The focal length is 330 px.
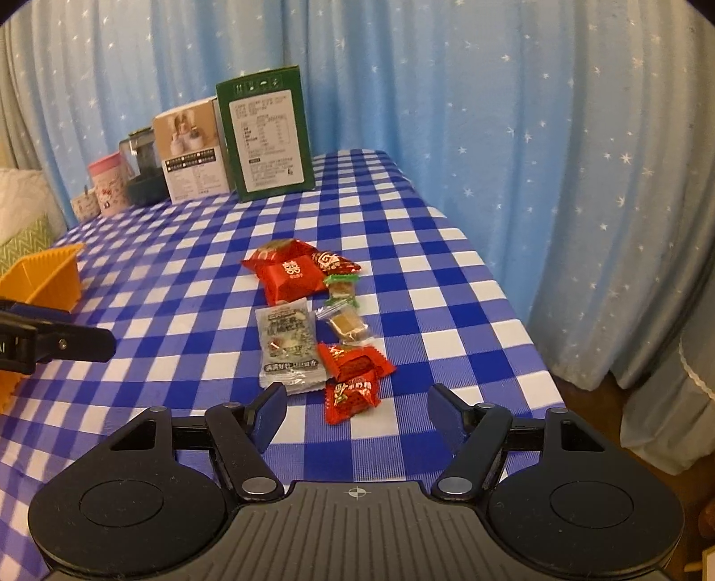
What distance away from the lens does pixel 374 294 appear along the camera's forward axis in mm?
292

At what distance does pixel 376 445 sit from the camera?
0.182 m

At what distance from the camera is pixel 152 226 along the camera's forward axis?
48.8cm

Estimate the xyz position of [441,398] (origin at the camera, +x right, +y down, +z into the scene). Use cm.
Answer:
(2.9, 3.0, 10.8)

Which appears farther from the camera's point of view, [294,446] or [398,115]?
[398,115]

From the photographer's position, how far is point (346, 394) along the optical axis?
195 mm

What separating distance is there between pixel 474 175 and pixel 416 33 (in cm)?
38.0

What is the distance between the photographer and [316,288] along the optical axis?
0.295 metres

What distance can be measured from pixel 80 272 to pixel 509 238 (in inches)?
38.77

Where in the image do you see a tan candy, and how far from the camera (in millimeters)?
(344, 324), 248 millimeters

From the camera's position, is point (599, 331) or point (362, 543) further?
point (599, 331)

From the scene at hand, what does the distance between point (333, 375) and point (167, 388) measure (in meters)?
0.134

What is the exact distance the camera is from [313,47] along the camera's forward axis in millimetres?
592

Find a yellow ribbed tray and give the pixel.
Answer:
(49,277)

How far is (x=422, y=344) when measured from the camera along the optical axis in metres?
0.242

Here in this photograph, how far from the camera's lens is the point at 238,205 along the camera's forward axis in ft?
1.620

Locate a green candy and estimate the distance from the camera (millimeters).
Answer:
[342,288], 281 millimeters

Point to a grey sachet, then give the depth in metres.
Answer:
[288, 349], 0.221 metres

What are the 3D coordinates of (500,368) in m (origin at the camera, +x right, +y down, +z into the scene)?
(0.100, 0.041, 0.215)

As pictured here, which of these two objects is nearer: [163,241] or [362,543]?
[362,543]

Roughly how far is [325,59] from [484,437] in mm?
792
